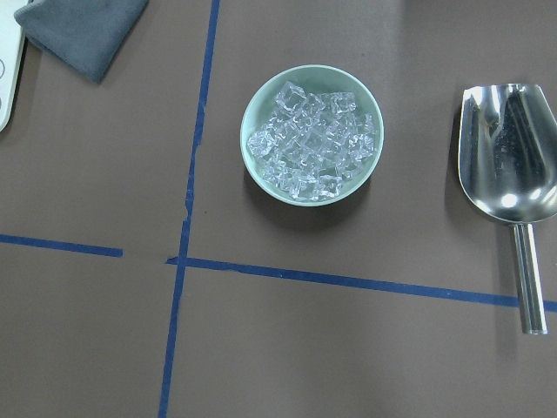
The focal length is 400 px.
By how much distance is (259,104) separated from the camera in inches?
15.69

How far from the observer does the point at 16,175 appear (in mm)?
491

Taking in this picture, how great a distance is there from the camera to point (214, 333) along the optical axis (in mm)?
437

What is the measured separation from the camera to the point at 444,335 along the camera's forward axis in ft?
1.31

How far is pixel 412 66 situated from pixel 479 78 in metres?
0.07

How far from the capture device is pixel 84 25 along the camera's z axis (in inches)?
18.64

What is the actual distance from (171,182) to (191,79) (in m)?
0.12

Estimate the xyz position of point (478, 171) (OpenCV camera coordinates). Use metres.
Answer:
(0.187, -0.034, 0.379)

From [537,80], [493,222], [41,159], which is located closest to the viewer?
[493,222]

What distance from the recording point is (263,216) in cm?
43.8

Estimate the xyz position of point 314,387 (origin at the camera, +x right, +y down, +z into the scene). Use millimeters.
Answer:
(36, 187, 416)

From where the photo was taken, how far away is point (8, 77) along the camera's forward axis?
497 mm

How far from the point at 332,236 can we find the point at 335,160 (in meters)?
0.08

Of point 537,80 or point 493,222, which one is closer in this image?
point 493,222

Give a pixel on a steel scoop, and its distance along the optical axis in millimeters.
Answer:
(509, 152), 383 millimeters

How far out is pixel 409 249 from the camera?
412mm

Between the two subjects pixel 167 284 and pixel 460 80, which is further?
pixel 167 284

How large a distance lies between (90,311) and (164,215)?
0.14 m
